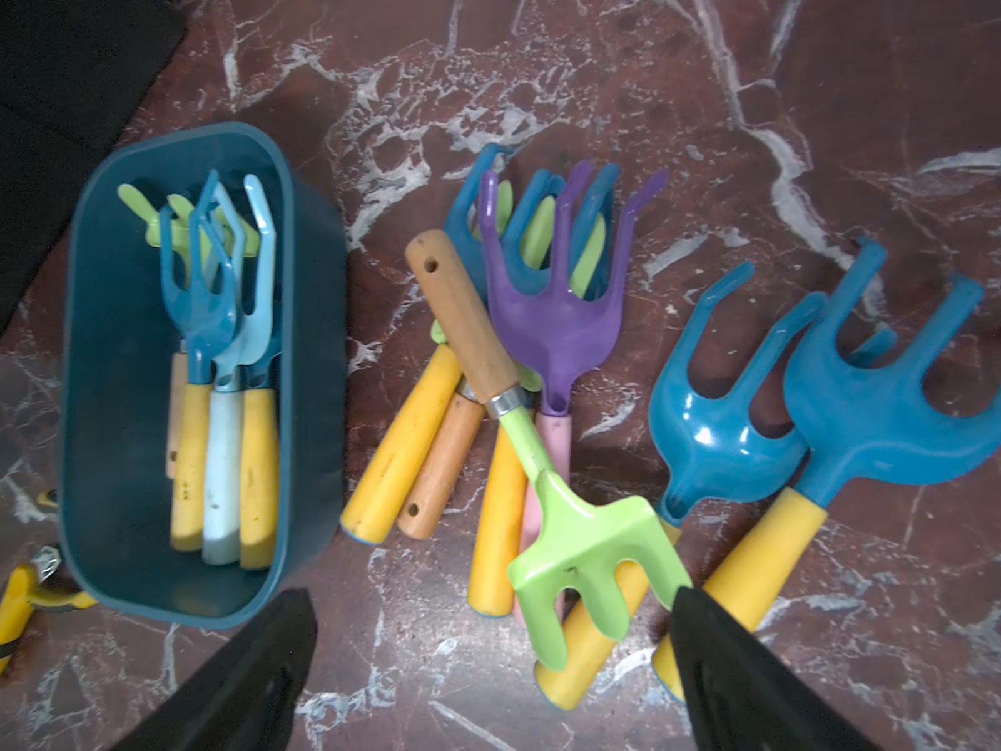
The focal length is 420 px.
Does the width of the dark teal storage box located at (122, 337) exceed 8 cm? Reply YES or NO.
YES
